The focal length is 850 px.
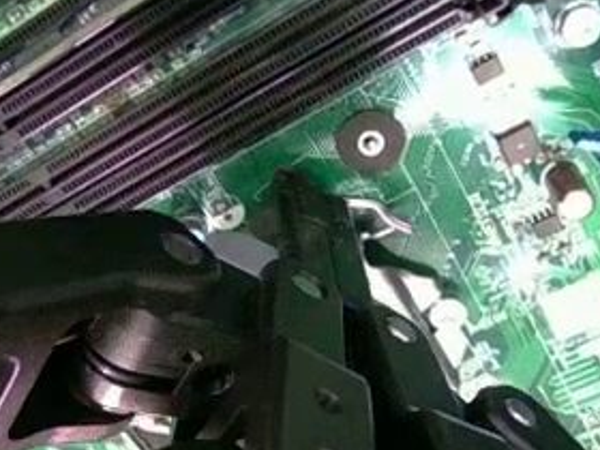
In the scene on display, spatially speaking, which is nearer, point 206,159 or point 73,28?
point 73,28

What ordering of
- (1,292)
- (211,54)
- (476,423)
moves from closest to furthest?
(1,292) < (476,423) < (211,54)

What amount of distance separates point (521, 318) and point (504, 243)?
0.02 m

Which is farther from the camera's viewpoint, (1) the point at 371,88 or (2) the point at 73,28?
(1) the point at 371,88

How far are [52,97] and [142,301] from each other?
0.175ft

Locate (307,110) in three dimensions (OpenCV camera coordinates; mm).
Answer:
(1, -19, 147)

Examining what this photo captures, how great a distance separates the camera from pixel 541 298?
169 millimetres

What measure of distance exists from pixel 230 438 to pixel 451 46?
0.271 feet

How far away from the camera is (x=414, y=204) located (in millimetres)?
159

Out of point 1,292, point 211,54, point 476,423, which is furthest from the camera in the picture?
point 211,54

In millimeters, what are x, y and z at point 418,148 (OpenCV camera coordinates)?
(21, -13, 154)

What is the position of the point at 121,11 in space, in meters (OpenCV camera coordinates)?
(-0.027, -0.032, 0.127)

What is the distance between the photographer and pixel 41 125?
0.471ft

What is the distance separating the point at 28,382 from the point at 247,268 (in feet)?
0.13

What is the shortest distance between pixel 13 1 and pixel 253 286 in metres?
0.06

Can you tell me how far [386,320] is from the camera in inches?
5.00

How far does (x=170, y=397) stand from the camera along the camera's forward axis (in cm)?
11.2

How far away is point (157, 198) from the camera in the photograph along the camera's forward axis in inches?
6.20

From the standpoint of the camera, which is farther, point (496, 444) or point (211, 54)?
point (211, 54)

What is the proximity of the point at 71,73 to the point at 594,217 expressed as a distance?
0.320 ft

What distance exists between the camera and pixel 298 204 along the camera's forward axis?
14.7cm

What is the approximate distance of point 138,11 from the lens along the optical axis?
136mm

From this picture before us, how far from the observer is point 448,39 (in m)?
0.15
